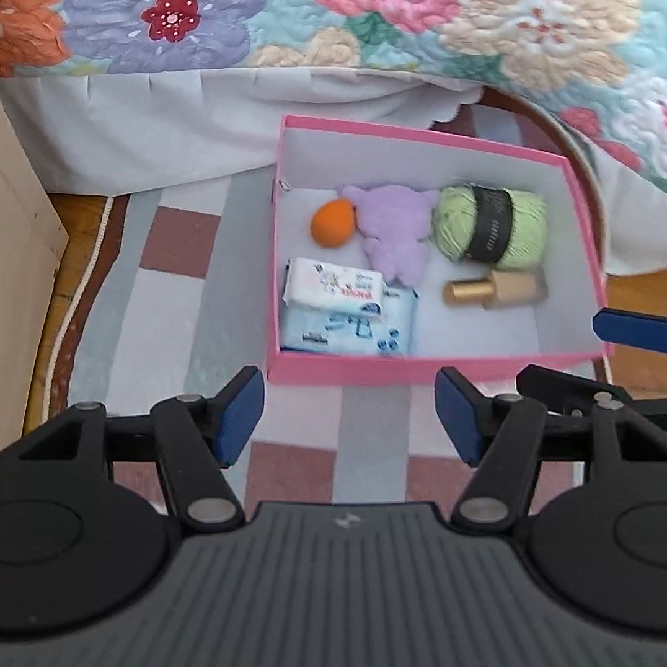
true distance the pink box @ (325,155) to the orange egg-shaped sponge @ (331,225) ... 6 cm
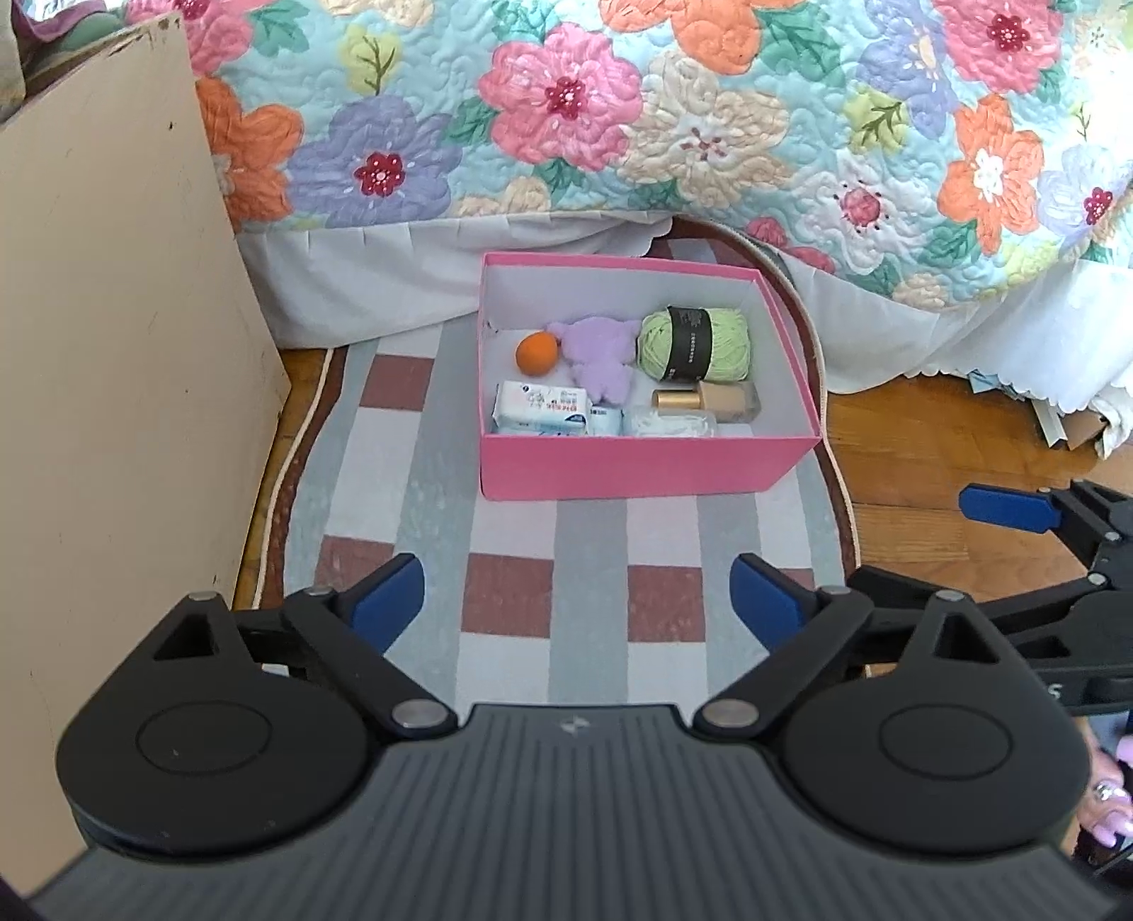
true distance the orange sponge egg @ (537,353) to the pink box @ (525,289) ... 7 cm
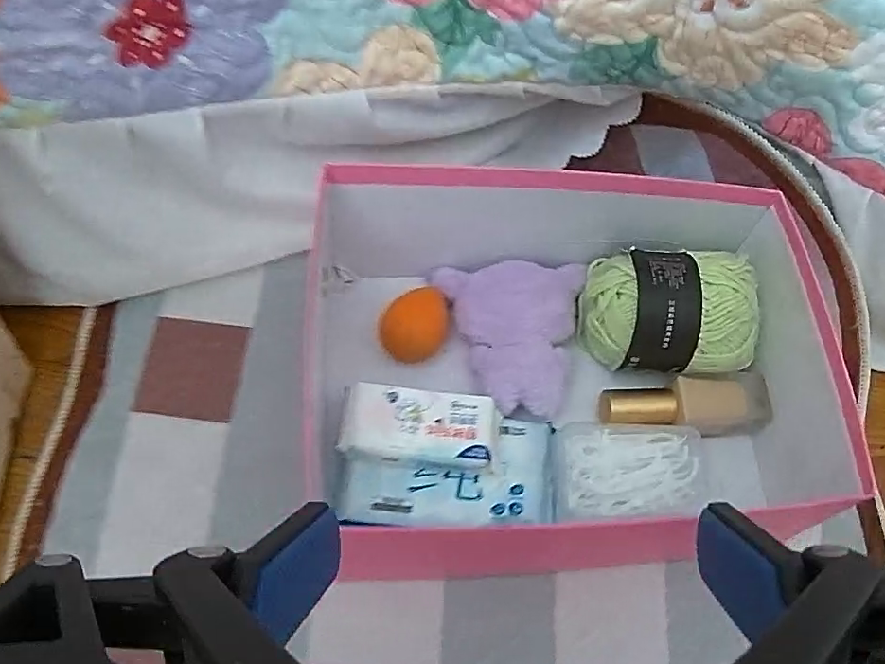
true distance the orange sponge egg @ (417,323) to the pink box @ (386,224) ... 6 cm
